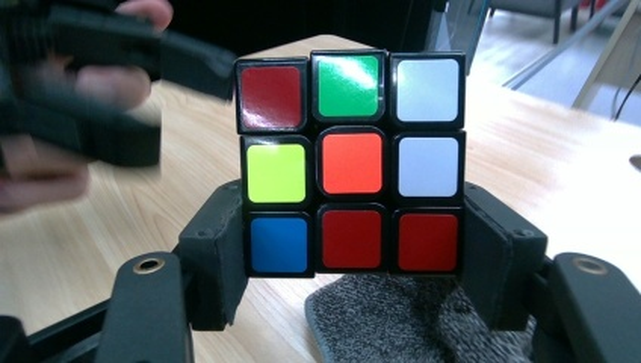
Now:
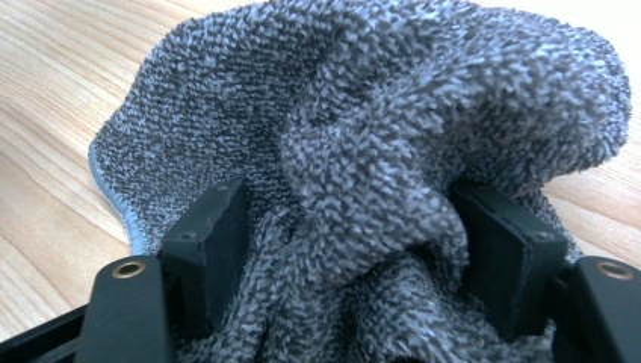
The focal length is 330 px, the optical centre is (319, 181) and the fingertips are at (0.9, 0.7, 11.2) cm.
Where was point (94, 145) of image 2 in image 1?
[313, 301]
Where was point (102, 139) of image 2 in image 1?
[320, 298]
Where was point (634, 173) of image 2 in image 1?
out of view
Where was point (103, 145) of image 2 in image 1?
[321, 302]
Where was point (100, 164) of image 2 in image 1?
[316, 312]
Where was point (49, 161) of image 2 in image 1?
[273, 307]
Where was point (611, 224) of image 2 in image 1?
out of view
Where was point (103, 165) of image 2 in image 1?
[317, 313]
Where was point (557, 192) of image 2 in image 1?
out of view
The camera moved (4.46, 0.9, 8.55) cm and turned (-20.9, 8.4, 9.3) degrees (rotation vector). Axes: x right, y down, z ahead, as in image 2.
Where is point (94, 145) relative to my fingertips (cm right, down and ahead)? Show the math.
Match in image 1: (313, 301)
Lens distortion: small
Corrected for the turn = (313, 301) rotated by (20.9, -8.4, -9.3) degrees = (275, 180)
Shift in x = 275 - 94 = 181 px
Pixels from centre = 275 - 319 = -44 px
Depth = (focal length × move right - pixels from centre × move ahead) / shift = (330 × 4.46 - (-44) × 8.55) / 181 = (1471.8 - (-376.2)) / 181 = 1848 / 181 = 10.2 cm
Right of the camera = (x - centre x) × depth / focal length = (94 - 319) × 10.2 / 330 = -7.0 cm
Down from the camera = (y - centre y) × depth / focal length = (145 - 181) × 10.2 / 330 = -1.1 cm
Offset = (right, down, depth) - fingertips = (-7.0, -1.1, 10.2) - (0.9, 0.7, 11.2) = (-7.9, -1.8, -1.0) cm
Would the fingertips close on that exact spot? no
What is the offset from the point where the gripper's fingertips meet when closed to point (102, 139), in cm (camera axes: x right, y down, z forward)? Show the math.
Match in image 1: (320, 298)
Lens distortion: small
Corrected for the turn = (320, 298) rotated by (20.9, -8.4, -9.3) degrees = (281, 176)
Shift in x = 281 - 102 = 179 px
Pixels from centre = 281 - 319 = -38 px
Depth = (focal length × move right - pixels from centre × move ahead) / shift = (330 × 4.46 - (-38) × 8.55) / 179 = (1471.8 - (-324.9)) / 179 = 1796.7 / 179 = 10.0 cm
Right of the camera = (x - centre x) × depth / focal length = (102 - 319) × 10.0 / 330 = -6.6 cm
Down from the camera = (y - centre y) × depth / focal length = (139 - 181) × 10.0 / 330 = -1.3 cm
Offset = (right, down, depth) - fingertips = (-6.6, -1.3, 10.0) - (0.9, 0.7, 11.2) = (-7.5, -2.0, -1.2) cm
Would the fingertips close on that exact spot? no
